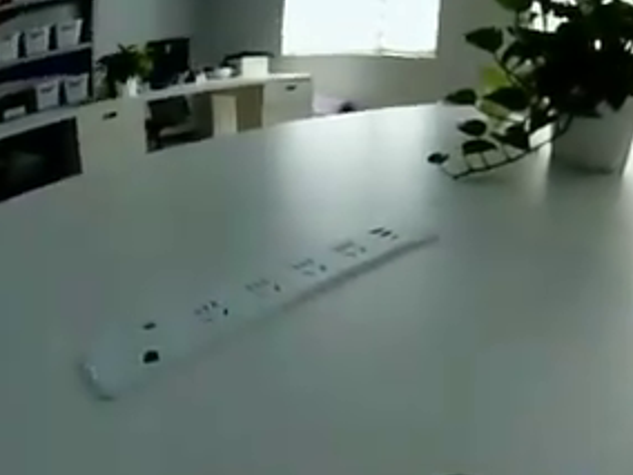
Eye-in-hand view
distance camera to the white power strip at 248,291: 32.6 cm
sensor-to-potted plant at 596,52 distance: 54.1 cm
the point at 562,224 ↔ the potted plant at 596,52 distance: 31.3 cm
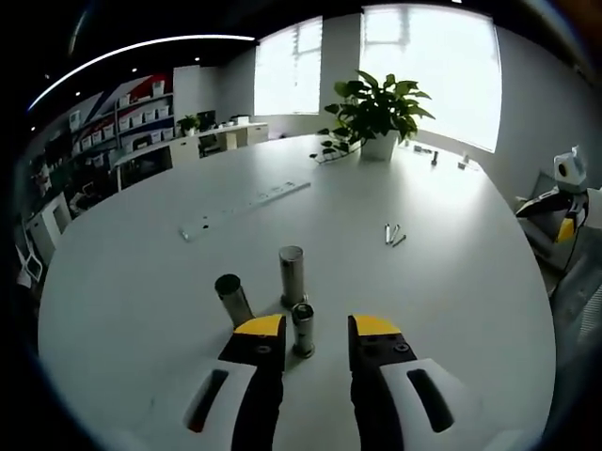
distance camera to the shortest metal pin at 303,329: 11.6 cm
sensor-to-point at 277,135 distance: 333.5 cm
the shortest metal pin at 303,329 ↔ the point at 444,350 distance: 14.3 cm
